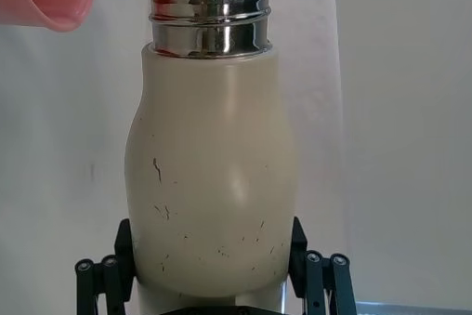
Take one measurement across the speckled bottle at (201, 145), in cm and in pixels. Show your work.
True size ≈ 6.1 cm
Opposite edges: (126, 149), (290, 142)
Size in pixels = √((290 - 126)² + (149 - 142)²) = 164 px
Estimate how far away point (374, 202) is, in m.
0.697
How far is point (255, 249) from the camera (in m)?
0.136
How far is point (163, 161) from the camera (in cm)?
12.5
